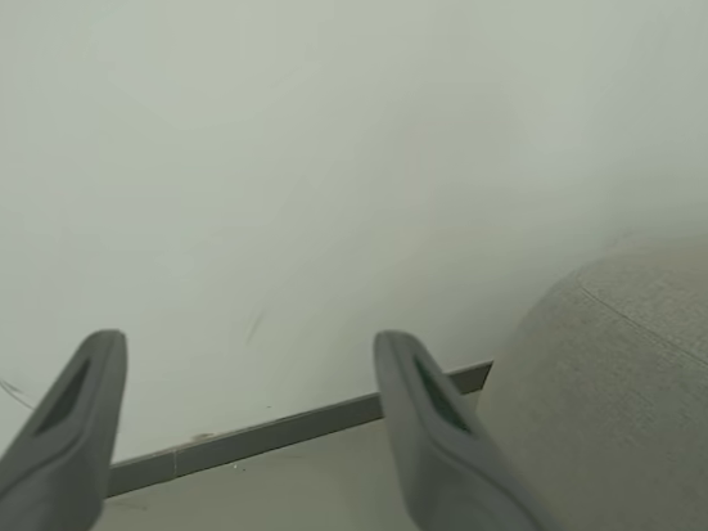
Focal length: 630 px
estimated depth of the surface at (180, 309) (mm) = 648
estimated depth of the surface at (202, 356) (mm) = 686
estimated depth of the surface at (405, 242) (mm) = 775
